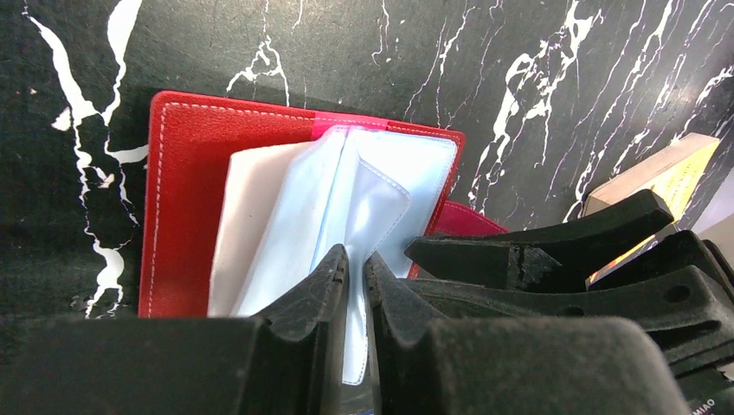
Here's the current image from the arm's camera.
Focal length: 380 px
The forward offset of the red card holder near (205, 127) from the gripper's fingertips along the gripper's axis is 1 inch.
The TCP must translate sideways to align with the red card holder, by 2 inches left.
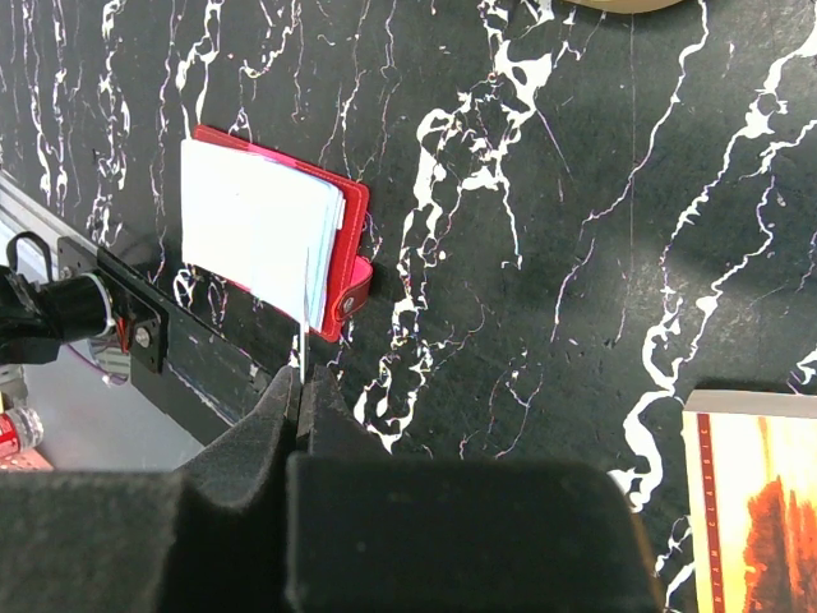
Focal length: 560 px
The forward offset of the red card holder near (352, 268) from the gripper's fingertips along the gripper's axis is 6 inches.
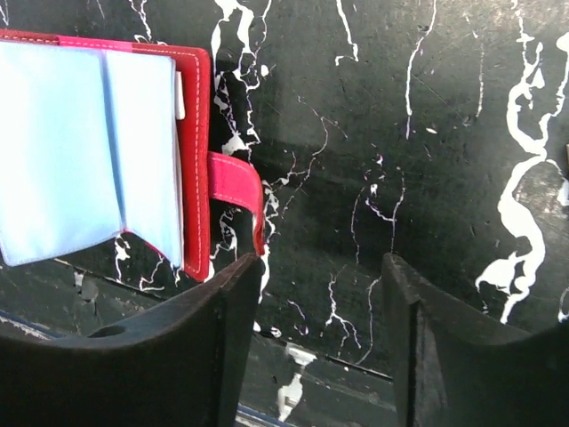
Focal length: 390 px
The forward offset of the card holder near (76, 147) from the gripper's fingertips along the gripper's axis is 2 inches.
